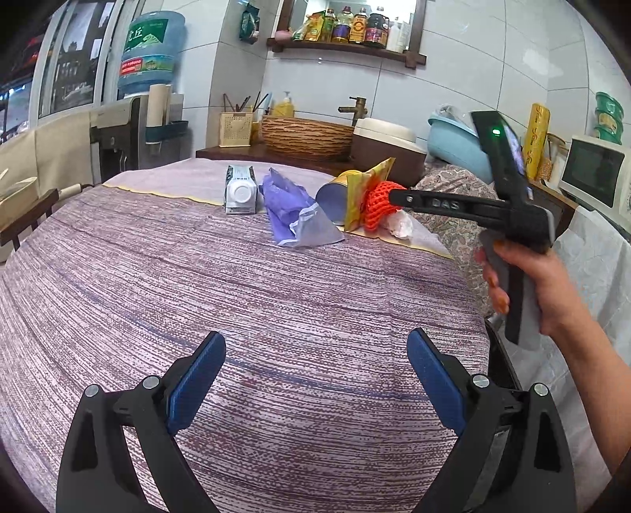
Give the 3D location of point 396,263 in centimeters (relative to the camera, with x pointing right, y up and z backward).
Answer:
(10.4, 0.1, -30.7)

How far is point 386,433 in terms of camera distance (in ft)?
0.424

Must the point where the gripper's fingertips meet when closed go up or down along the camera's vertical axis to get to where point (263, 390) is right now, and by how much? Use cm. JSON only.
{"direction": "down", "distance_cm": 5.0}

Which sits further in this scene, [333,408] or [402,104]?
[402,104]

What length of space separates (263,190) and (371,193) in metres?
0.153

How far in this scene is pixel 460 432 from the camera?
0.176ft

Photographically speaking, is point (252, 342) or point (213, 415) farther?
point (252, 342)

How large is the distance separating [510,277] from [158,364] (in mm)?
297

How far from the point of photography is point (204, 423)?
0.377 ft

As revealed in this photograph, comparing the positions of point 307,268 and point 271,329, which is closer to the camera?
point 271,329

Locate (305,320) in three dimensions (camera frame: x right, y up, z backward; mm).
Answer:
(-9, -48, -204)

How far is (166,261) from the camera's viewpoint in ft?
0.757

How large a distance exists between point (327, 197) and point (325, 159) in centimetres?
51.0

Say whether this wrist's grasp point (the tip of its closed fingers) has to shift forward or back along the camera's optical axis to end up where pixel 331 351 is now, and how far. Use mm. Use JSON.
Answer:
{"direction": "forward", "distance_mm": 51}

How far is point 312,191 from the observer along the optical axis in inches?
18.56

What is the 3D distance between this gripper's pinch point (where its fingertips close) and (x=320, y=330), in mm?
70

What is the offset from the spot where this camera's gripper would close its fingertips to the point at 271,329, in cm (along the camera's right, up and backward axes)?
(-3.6, -1.8, -5.9)

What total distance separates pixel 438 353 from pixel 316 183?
49.1 cm

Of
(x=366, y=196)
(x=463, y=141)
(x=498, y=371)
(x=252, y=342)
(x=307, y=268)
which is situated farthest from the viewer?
(x=463, y=141)

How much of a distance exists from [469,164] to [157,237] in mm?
840

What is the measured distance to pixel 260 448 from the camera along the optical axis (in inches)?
4.35

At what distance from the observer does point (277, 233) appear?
0.293m

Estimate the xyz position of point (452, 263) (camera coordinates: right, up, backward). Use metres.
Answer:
(0.211, 0.002, -0.337)

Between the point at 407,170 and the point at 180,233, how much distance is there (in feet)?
2.020

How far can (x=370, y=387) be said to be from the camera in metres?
0.159

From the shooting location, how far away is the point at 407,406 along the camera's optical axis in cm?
14.8

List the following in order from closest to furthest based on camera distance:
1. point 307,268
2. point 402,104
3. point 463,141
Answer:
point 307,268 → point 463,141 → point 402,104
